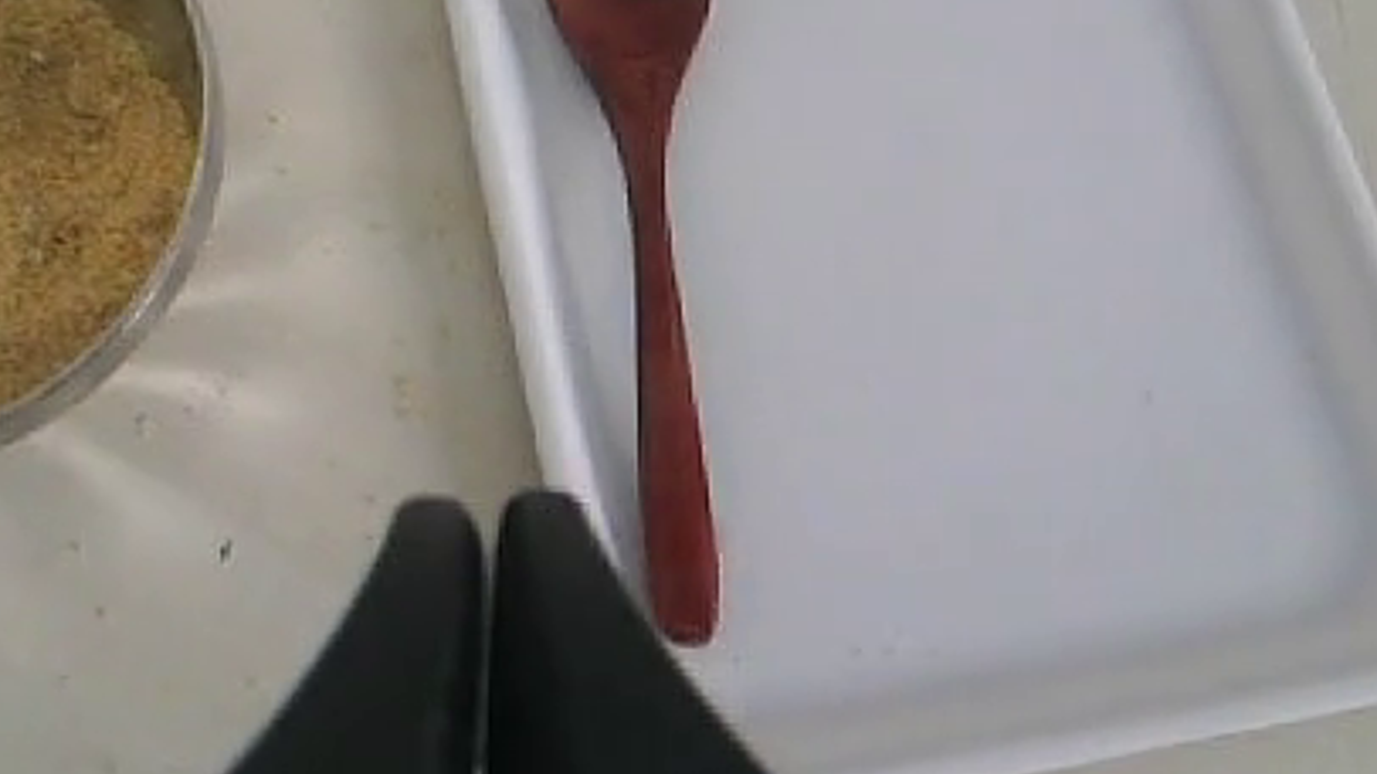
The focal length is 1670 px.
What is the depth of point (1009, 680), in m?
0.351
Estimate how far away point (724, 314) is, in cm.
37.8
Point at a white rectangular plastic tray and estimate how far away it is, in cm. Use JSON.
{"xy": [1093, 463], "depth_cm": 36.7}
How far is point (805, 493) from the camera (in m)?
0.365
